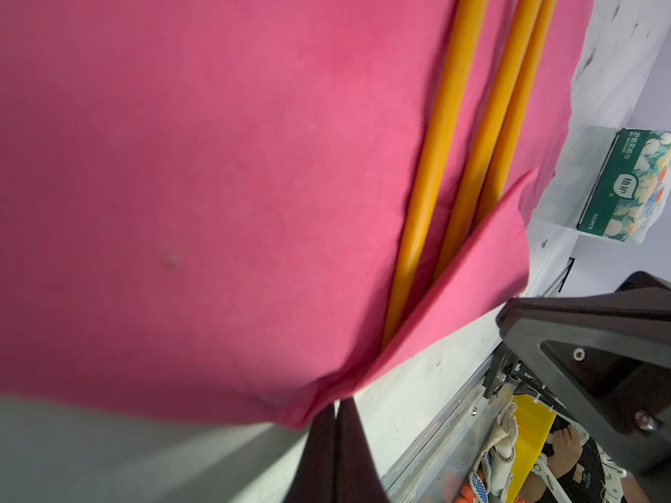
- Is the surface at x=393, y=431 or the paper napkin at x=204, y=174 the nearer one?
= paper napkin at x=204, y=174
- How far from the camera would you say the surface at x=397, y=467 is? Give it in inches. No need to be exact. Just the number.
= 8
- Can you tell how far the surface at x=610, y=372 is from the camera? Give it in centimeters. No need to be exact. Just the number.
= 14
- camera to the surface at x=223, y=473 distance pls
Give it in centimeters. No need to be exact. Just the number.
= 7
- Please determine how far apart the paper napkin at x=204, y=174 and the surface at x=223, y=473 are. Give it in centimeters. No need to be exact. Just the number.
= 7
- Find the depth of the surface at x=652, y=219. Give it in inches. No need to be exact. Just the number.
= 16
